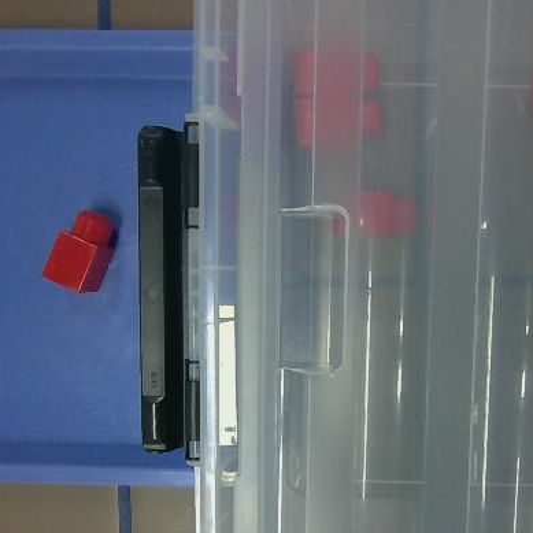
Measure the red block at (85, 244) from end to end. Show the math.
Actual size ≈ 5.9 cm
Edges: (67, 288), (99, 214)
Size in pixels = sqrt((99 - 67)^2 + (288 - 214)^2) = 81 px
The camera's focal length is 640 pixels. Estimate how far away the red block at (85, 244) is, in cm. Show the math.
Distance = focal length * actual size / size in pixels = 640 * 5.9 / 81 = 46.6 cm
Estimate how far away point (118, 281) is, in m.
0.485
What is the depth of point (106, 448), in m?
0.493
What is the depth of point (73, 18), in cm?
47.0
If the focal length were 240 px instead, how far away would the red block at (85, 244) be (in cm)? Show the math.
Distance = focal length * actual size / size in pixels = 240 * 5.9 / 81 = 17.5 cm
